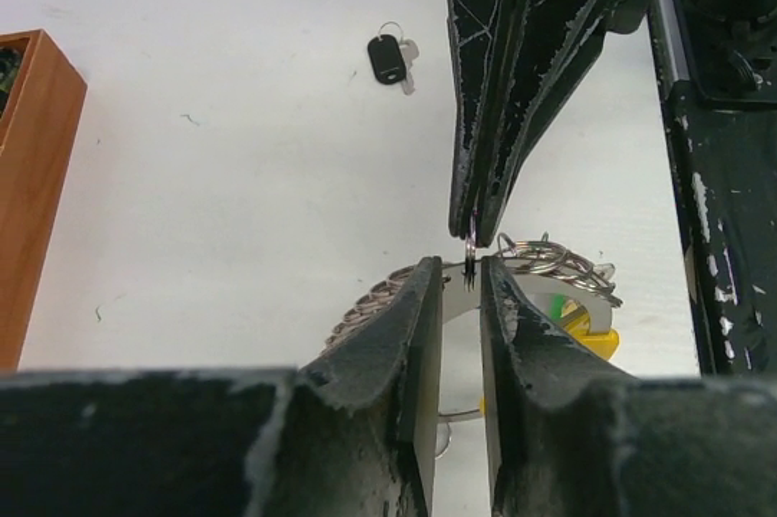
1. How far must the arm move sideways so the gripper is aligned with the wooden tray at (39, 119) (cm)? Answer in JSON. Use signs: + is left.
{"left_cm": 25.0}
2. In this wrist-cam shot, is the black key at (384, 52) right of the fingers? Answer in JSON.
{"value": false}
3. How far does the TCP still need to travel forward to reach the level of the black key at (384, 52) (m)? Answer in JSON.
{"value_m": 0.246}
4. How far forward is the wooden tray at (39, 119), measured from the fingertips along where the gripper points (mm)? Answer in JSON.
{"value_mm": 165}
